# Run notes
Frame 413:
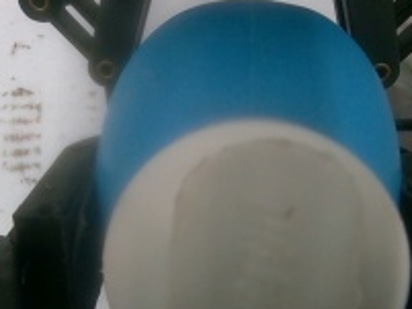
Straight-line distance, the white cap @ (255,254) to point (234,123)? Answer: about 0.8 inches
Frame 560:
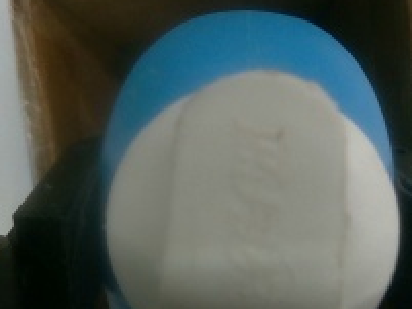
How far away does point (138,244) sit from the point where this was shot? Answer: about 2.7 inches
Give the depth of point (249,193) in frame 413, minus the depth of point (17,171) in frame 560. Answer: -9.0 inches
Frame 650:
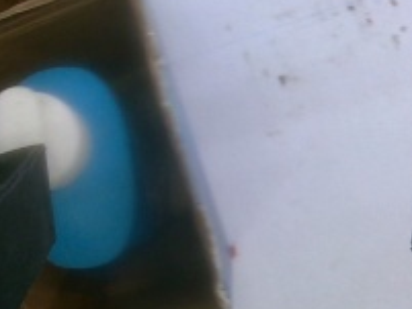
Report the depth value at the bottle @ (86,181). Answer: about 6.2 inches
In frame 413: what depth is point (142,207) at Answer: about 2.7 inches
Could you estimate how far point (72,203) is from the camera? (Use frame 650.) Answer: about 6.2 inches
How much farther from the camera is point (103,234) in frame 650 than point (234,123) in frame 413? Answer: 4.1 inches
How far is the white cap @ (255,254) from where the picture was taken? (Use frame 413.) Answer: about 2.6 inches
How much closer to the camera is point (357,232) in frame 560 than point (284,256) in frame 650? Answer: 10.3 inches
